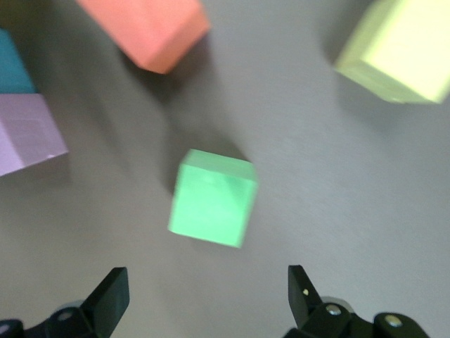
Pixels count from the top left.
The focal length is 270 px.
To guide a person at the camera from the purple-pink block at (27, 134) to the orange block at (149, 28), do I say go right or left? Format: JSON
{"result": "right"}
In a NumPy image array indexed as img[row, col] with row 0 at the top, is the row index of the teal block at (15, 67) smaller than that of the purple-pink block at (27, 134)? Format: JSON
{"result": "yes"}
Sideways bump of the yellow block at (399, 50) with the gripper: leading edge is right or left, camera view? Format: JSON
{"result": "right"}
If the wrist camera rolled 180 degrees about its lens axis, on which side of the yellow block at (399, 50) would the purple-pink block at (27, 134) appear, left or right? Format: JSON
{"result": "right"}
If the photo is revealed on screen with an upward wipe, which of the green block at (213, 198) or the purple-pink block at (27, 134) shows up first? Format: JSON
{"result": "the green block"}
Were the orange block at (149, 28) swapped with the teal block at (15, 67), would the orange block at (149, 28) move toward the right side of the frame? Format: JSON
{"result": "no"}
